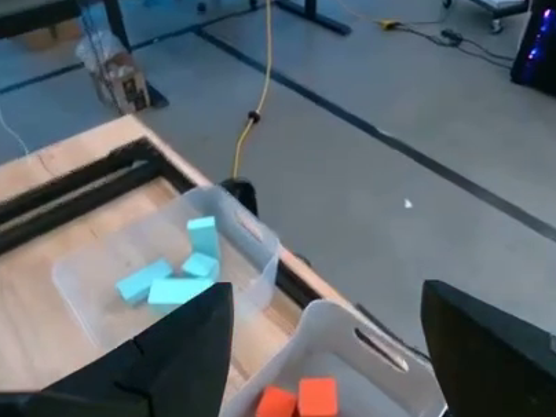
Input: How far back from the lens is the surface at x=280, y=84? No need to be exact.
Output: roughly 2.7 m
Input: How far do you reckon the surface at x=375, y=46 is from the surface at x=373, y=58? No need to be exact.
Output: roughly 0.2 m
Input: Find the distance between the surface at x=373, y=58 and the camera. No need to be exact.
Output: roughly 2.9 m
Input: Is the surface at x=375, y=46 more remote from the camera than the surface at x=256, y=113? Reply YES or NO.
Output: YES
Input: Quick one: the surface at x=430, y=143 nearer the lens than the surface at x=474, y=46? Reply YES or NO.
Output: YES
